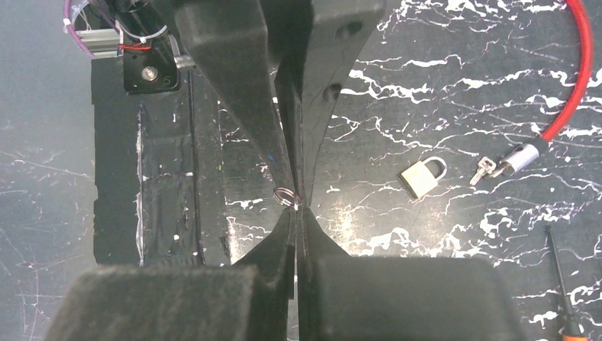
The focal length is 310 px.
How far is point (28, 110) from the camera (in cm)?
38.7
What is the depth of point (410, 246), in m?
0.370
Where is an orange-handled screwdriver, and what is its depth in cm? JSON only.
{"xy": [571, 319], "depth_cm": 34.4}
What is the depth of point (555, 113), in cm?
41.0
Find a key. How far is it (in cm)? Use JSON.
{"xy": [488, 166], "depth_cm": 38.8}
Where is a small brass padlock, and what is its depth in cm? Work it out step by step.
Pixel: (417, 177)
Endpoints: (417, 162), (434, 187)
Size in the image = √((434 - 417)² + (187 - 162)²) = 30 px
Physical size ≈ 3.6 cm
Depth = focal length · physical size / size in the image = 310 · 3.6 / 30 = 37.2 cm
